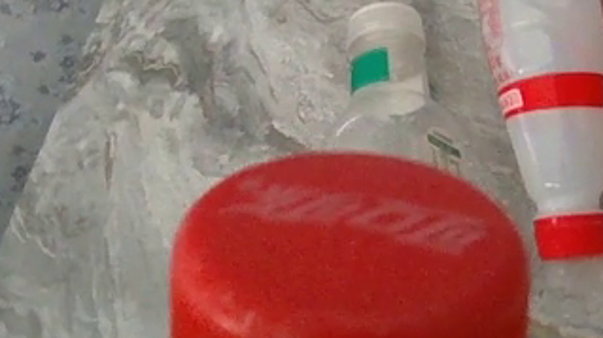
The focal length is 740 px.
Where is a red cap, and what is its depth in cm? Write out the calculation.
Location: (348, 287)
Edges: (171, 335), (524, 335)
Apparent span = 524 - 171 = 353 px
Real span ≈ 3.3 cm
Distance from the camera = focal length * real span / apparent span = 740 * 3.3 / 353 = 6.9 cm
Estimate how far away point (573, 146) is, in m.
0.302
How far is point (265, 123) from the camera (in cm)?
47.6
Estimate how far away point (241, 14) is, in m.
0.527
